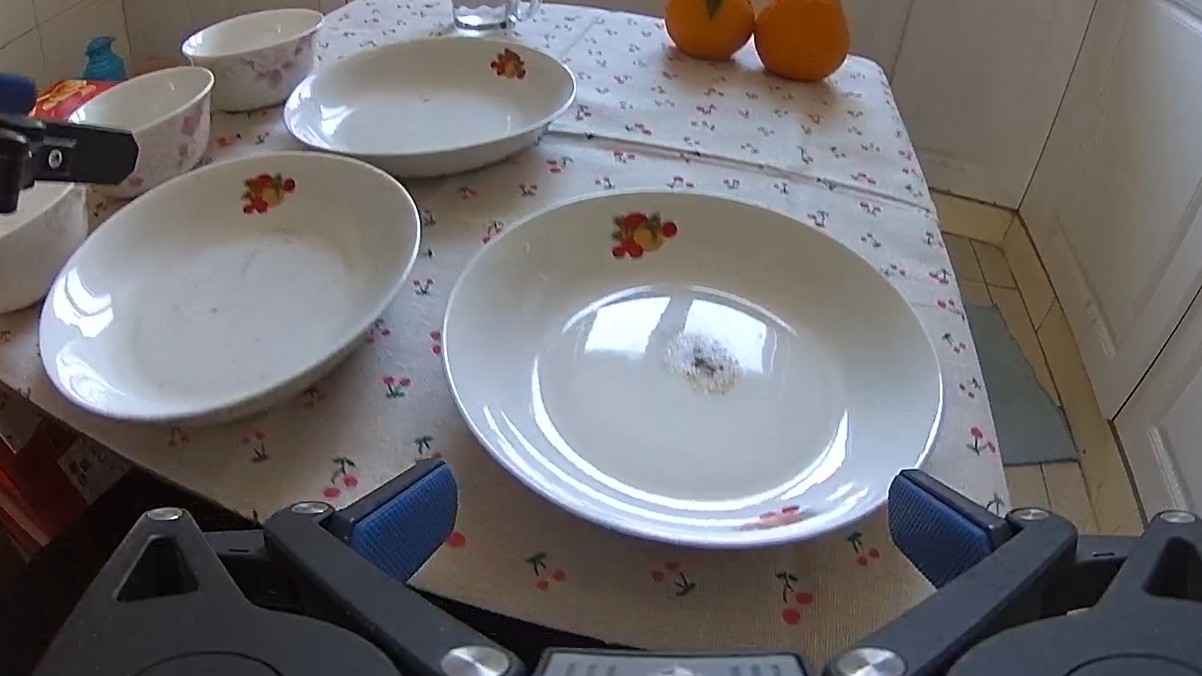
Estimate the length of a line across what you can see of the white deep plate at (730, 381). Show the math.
Actual span ≈ 17.7 cm
Edge pixels: (442, 338), (940, 399)
Span in pixels = sqrt((940 - 442)^2 + (399 - 338)^2) = 502 px
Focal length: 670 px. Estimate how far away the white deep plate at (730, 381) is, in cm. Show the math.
Depth = focal length * actual span / span in pixels = 670 * 17.7 / 502 = 23.6 cm
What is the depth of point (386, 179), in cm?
29.0
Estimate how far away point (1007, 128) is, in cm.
127.5
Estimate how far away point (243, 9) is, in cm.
131.6
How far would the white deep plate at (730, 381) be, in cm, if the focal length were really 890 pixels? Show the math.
Depth = focal length * actual span / span in pixels = 890 * 17.7 / 502 = 31.4 cm
